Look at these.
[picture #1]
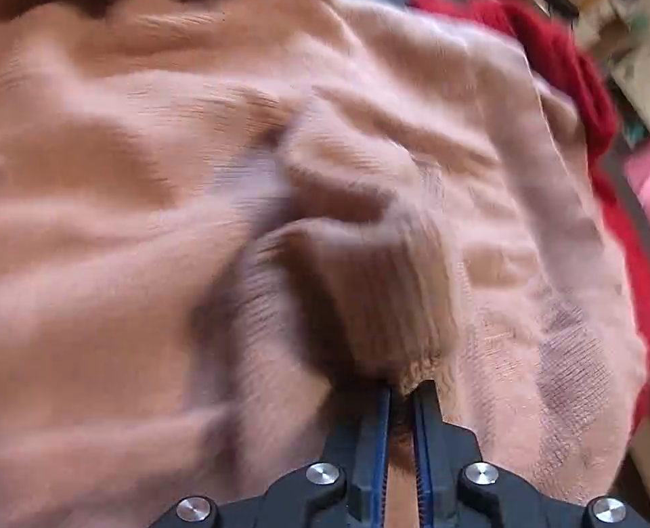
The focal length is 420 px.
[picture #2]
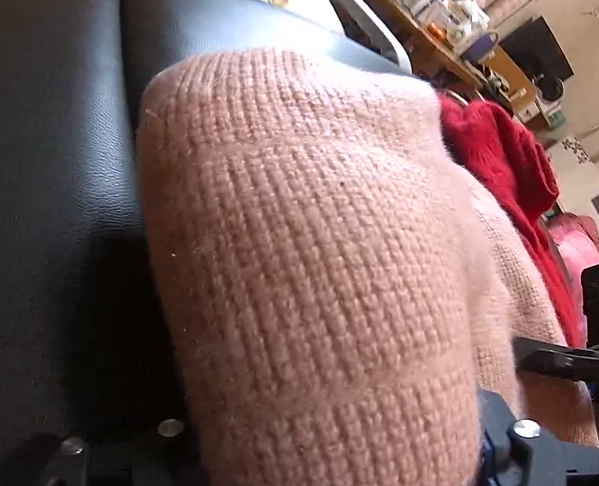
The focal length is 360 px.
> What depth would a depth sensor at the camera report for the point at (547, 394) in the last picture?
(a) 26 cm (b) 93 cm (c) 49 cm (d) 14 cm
(d)
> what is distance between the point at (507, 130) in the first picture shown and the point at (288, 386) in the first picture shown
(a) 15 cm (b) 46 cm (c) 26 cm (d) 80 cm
(c)
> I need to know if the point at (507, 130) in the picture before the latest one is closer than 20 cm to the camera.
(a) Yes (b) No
(b)
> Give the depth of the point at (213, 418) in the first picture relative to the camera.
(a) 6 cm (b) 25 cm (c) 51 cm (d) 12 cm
(d)
